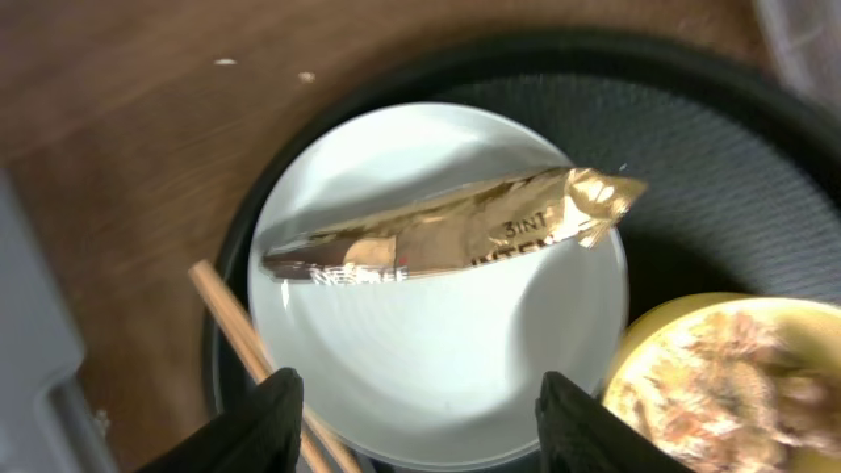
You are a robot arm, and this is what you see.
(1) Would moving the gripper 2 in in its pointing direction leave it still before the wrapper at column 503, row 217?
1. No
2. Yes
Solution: 2
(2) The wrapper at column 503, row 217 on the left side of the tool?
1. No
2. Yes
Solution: 1
